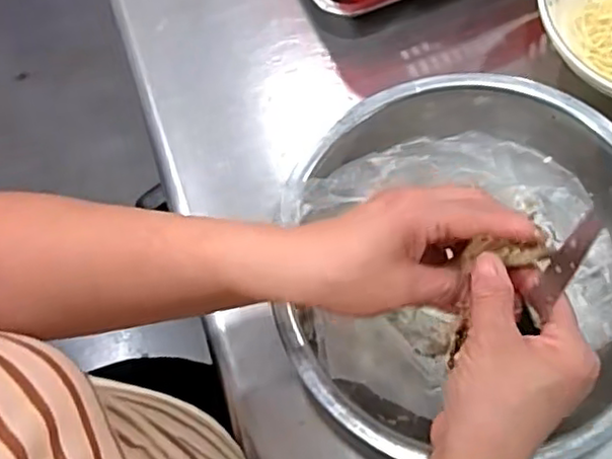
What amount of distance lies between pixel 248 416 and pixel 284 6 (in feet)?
1.281

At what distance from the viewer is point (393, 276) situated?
352 mm

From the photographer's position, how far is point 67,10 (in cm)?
167.5

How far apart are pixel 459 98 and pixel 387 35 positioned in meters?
0.133

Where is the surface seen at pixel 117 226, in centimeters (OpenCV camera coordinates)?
(-9.8, -0.3, 38.2)

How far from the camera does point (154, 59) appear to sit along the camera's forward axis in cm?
67.7

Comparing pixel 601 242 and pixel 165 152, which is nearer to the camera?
pixel 601 242

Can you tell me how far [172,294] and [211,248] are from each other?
1.30 inches

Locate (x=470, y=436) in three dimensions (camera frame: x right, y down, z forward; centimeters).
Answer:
(7.8, 9.6, 31.4)

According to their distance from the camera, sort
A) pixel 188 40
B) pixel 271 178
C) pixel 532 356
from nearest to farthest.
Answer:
pixel 532 356
pixel 271 178
pixel 188 40

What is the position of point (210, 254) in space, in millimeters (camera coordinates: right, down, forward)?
(-48, 12, 366)

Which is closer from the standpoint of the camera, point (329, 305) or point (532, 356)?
point (532, 356)

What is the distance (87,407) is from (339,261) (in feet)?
0.426

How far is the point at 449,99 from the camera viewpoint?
55.5 centimetres

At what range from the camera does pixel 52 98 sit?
5.386ft

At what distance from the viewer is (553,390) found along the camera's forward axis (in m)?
0.312

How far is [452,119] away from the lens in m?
0.552

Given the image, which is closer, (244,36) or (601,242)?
(601,242)

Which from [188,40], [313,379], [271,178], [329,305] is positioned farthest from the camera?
[188,40]

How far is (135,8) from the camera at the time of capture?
2.327ft

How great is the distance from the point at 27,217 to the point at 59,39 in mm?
1402

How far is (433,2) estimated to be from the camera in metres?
0.650

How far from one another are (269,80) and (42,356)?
39.0cm
